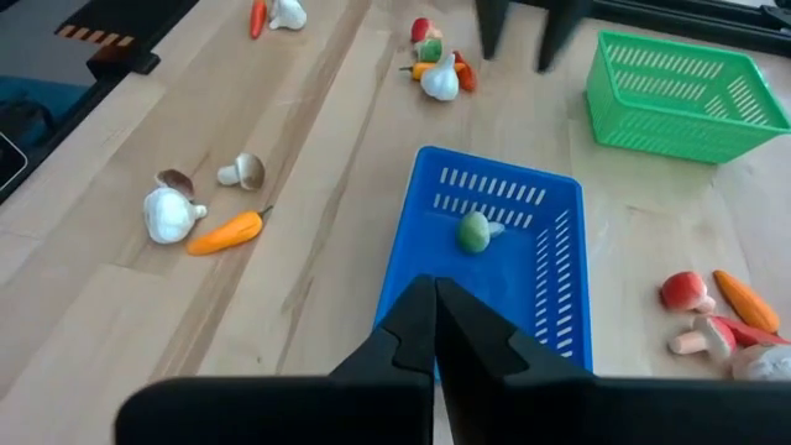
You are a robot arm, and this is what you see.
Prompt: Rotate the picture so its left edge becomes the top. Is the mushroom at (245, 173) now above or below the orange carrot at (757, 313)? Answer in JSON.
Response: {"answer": "above"}

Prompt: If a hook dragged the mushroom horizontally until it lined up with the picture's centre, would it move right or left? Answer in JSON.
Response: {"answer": "right"}

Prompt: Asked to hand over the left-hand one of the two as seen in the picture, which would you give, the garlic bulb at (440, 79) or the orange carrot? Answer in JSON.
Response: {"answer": "the garlic bulb"}

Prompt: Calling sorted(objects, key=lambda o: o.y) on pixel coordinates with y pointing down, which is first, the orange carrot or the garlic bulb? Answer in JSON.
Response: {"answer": "the garlic bulb"}

